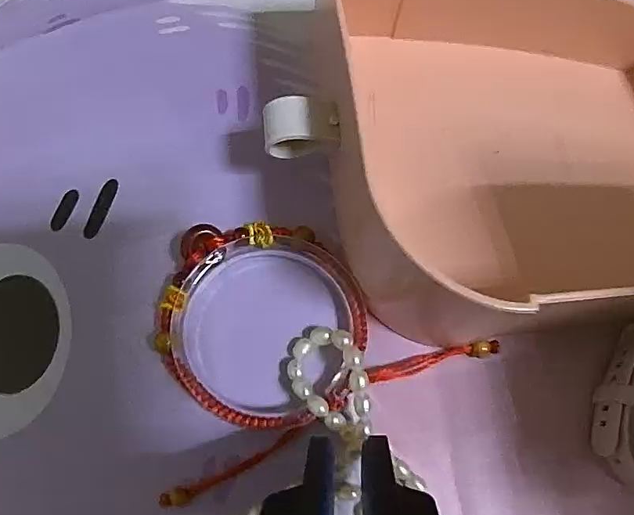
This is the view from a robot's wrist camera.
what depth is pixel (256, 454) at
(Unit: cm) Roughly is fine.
15 centimetres.
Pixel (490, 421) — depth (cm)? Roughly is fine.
16 centimetres.
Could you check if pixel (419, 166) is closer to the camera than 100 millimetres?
Nope.
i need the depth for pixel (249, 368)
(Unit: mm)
165 millimetres.
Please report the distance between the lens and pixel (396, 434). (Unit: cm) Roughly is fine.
16 centimetres.
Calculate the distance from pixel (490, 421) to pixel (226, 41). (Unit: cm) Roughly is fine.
21 centimetres.
